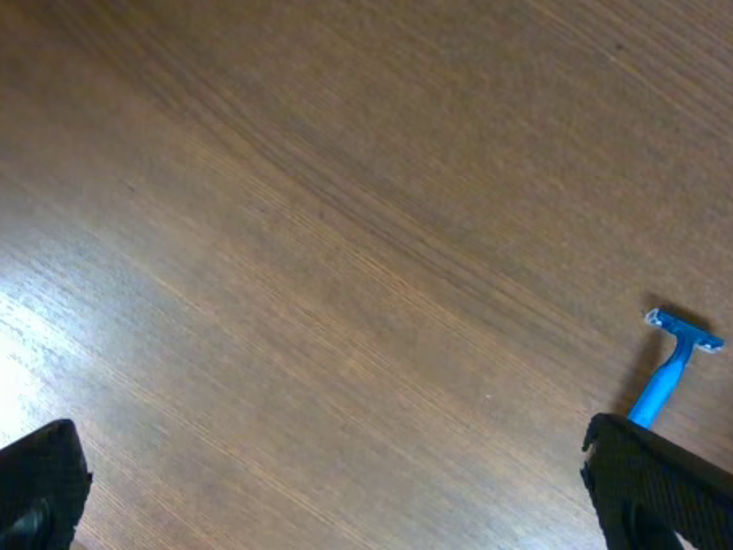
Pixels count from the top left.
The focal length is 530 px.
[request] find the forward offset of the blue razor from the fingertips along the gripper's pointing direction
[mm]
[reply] around 185 mm
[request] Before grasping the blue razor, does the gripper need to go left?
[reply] nope
